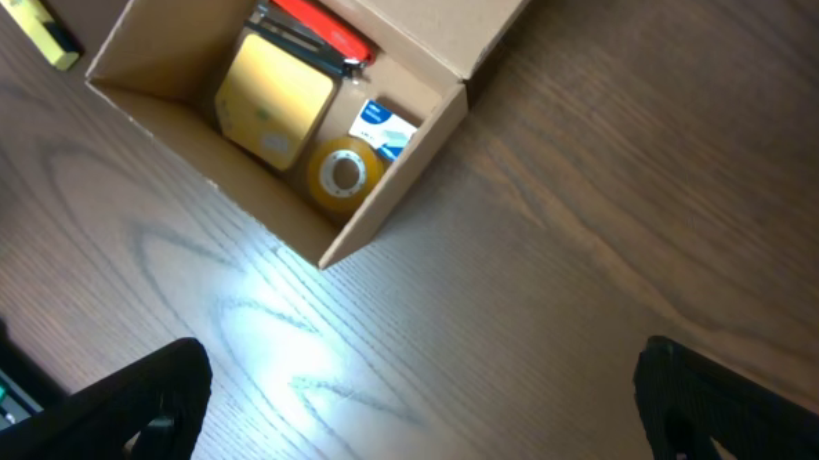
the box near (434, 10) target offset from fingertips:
Right: 0.9 centimetres / up: 6.9 centimetres / forward: 18.8 centimetres.
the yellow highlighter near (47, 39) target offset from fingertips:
Left: 30.7 centimetres / up: 4.7 centimetres / forward: 31.8 centimetres.
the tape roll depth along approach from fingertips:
25.0 centimetres.
